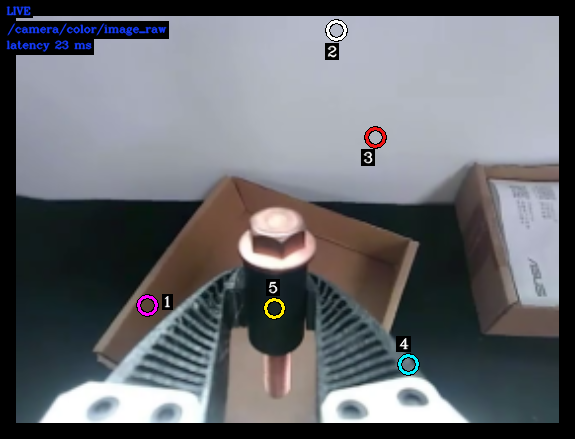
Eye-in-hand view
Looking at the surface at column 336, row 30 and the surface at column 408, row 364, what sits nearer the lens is the surface at column 408, row 364.
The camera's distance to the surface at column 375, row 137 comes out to 28 centimetres.
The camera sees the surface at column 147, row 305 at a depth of 26 centimetres.
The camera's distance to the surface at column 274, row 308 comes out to 12 centimetres.
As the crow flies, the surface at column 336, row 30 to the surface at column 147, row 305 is 21 centimetres.
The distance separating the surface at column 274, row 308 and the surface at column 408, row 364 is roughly 4 centimetres.
